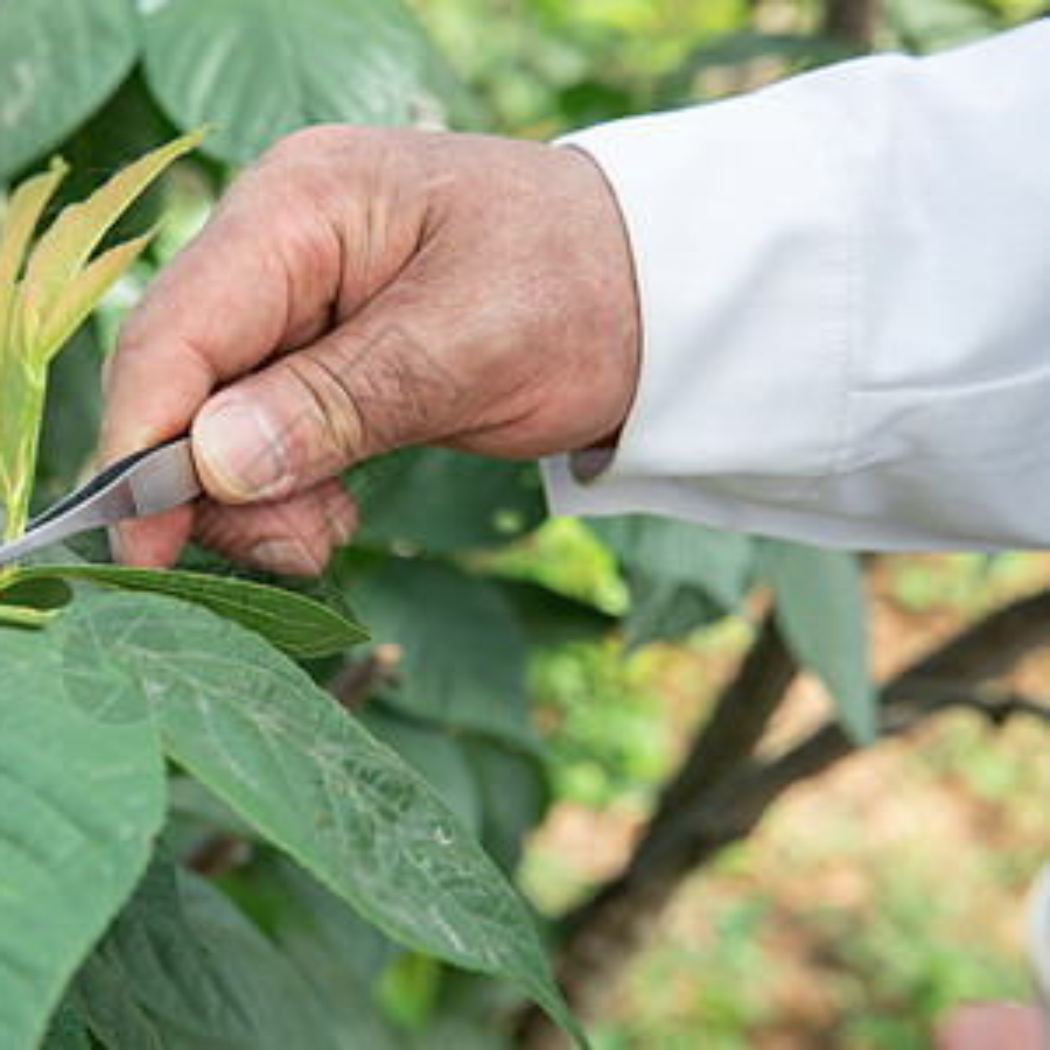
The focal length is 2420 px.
Need depth of the green leaf at (5, 362) from the camera.
The distance from the camera to the green leaf at (5, 362) comes out to 454 millimeters.
What's the as-the-crow-flies distance from the green leaf at (5, 362) to the large green leaf at (229, 603)?
The distance from the green leaf at (5, 362) to the large green leaf at (229, 603) is 62 millimeters.
